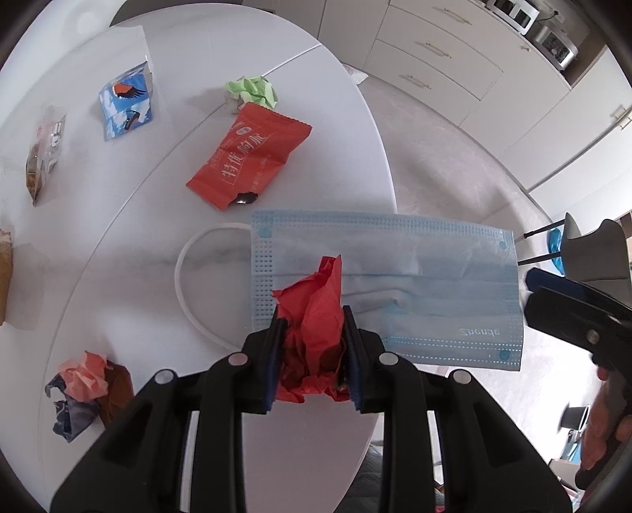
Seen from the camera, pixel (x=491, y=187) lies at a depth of 125cm.
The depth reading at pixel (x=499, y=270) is 12cm.
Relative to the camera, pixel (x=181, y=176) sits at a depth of 15cm.
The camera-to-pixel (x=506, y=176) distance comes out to 134cm.
